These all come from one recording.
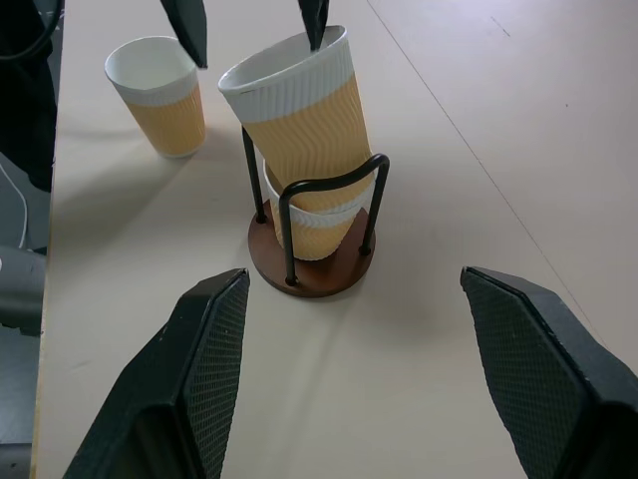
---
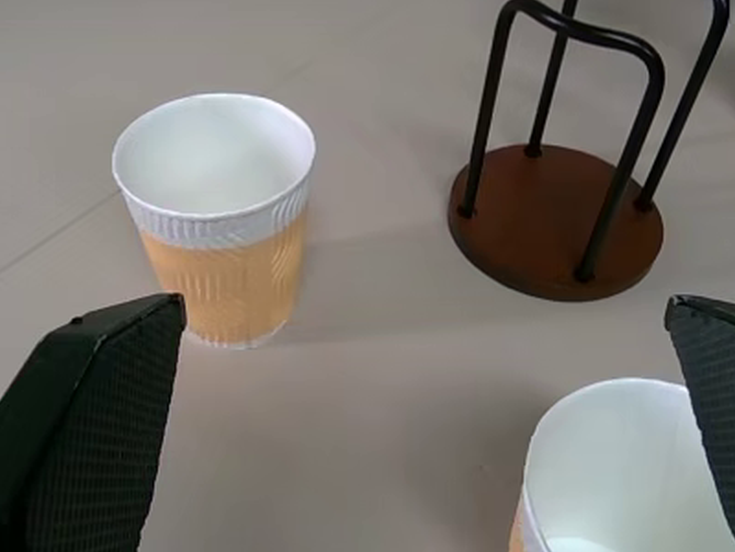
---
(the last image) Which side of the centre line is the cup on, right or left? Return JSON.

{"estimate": "left"}

